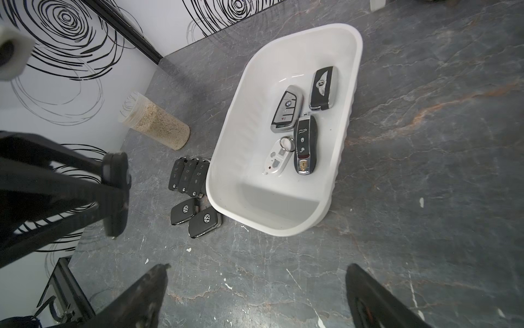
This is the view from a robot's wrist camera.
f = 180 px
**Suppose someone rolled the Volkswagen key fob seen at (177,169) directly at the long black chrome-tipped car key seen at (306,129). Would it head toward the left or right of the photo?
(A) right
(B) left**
A

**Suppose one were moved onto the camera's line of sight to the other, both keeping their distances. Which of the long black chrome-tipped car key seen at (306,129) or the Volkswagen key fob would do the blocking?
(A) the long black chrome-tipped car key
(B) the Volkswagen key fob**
A

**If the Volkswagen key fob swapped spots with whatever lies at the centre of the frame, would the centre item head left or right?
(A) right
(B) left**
B

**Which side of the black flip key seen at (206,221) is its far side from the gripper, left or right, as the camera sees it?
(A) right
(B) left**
B

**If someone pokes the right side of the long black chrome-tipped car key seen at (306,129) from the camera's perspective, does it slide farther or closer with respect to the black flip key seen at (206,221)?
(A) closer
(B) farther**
A

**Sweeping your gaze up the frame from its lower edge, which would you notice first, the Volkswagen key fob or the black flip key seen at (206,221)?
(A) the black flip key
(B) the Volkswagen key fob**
A

